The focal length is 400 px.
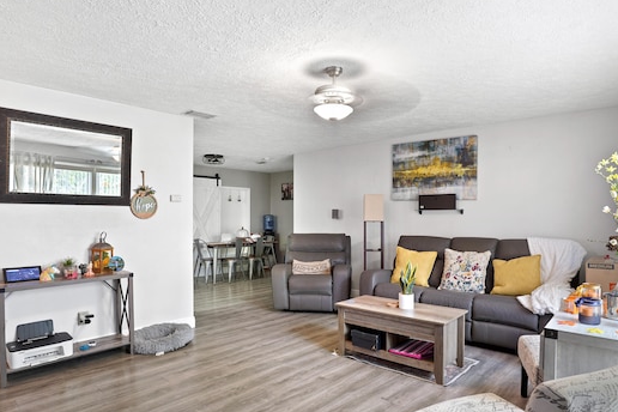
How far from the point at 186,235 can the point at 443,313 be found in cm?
278

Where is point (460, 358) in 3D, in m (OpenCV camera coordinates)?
(1.23, 1.24, 3.19)

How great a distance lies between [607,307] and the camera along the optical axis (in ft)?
5.92

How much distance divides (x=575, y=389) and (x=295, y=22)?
7.12ft

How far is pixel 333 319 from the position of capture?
486 centimetres

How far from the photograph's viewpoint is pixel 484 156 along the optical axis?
4.70m

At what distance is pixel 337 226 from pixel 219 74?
3.59m

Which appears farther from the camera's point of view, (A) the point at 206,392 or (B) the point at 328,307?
(B) the point at 328,307

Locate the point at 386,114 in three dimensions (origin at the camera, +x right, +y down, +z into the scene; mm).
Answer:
(826, -971, 4293)

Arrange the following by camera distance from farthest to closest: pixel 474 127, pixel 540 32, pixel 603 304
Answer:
pixel 474 127
pixel 540 32
pixel 603 304

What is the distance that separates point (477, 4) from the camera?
213 cm

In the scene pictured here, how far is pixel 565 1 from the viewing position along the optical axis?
6.83 feet

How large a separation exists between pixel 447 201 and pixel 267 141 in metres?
2.62

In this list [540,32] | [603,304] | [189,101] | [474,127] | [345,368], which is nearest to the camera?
[603,304]

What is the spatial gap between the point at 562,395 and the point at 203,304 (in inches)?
205

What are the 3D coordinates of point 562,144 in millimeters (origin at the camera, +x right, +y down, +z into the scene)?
(2677, -648, 4184)

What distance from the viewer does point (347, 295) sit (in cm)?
517

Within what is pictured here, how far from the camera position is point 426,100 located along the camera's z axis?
3.76 meters

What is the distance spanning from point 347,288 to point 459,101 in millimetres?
2634

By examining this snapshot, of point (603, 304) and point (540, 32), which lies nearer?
point (603, 304)

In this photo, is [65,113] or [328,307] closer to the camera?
[65,113]

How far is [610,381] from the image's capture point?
1019 millimetres

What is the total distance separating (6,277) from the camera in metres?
3.17
